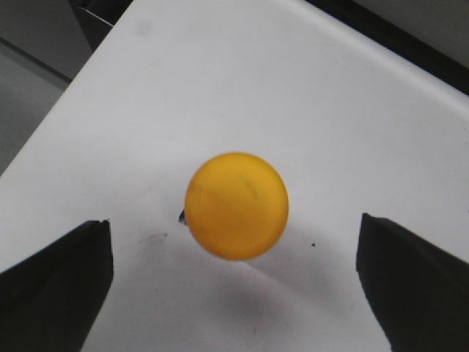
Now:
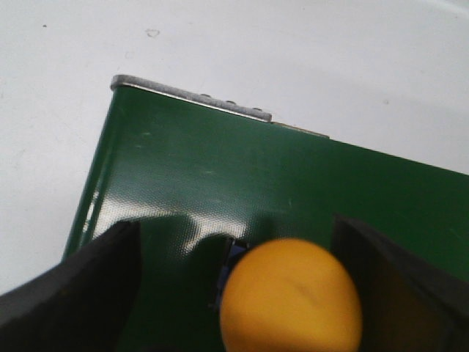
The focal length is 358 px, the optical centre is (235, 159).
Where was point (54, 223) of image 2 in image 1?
out of view
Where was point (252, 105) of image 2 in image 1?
out of view
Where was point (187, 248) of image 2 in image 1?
out of view
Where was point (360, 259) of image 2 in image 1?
on the gripper
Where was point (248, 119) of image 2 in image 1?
out of view
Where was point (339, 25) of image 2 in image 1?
out of view
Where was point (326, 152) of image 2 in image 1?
out of view
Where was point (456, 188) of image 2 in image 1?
out of view
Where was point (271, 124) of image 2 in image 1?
out of view
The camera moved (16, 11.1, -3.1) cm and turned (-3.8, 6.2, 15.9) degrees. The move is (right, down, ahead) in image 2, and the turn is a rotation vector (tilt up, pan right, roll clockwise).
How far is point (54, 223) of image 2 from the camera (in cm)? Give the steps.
Same point in image 1: out of view, so can't triangulate
Depth ~ 22.2 cm
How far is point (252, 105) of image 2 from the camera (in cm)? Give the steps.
Same point in image 1: out of view, so can't triangulate
Depth ~ 26.0 cm
